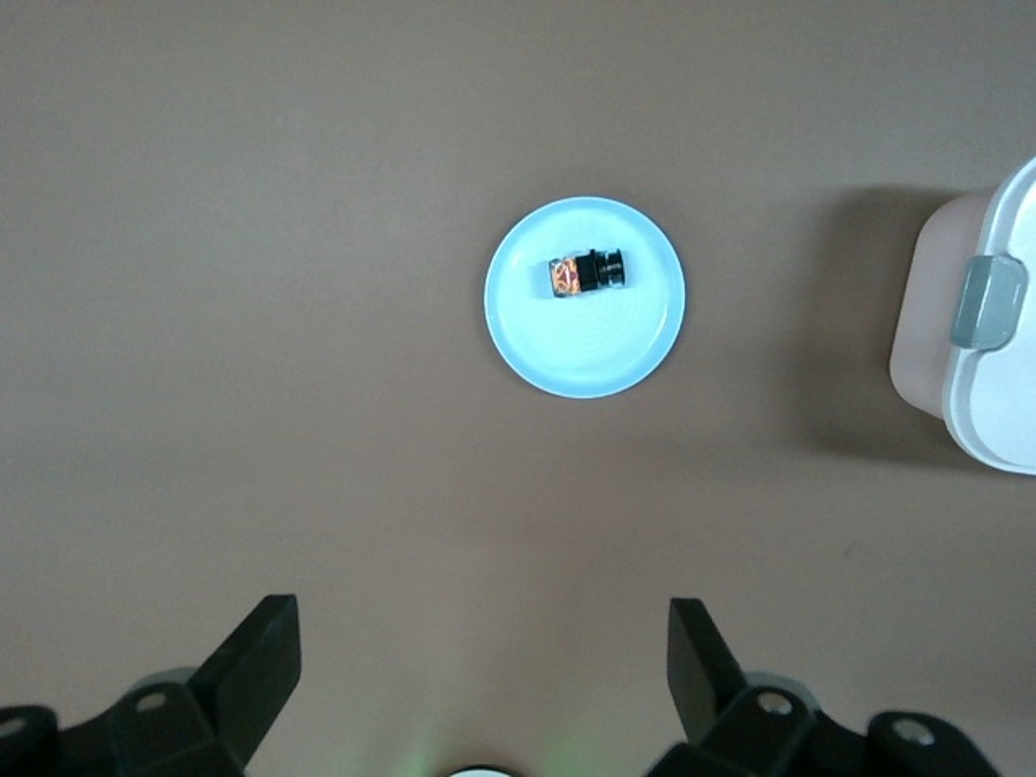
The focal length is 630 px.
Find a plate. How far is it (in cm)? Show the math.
Location: (586, 348)
Edges: (484, 297), (685, 297)
Apparent size = 685 - 484 = 201 px
Physical size ~ 18.6 cm
Depth = focal length * physical size / apparent size = 630 * 18.6 / 201 = 58.3 cm
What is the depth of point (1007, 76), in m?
0.545
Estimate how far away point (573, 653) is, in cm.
66.8
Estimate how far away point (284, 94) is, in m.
0.574
